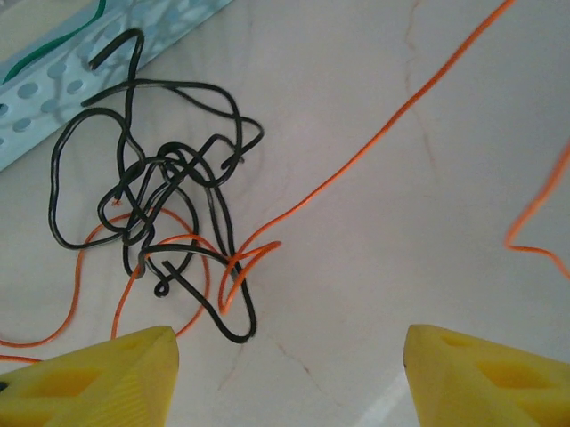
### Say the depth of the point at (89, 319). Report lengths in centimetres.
About 17.0 cm.

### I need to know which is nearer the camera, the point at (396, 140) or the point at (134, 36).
The point at (134, 36) is closest.

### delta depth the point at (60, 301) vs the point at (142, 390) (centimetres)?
My estimate is 9.6 cm.

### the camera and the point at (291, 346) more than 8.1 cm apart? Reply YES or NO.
YES

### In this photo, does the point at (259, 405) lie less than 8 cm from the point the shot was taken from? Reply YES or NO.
NO

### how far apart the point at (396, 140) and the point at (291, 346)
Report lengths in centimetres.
About 12.3 cm.

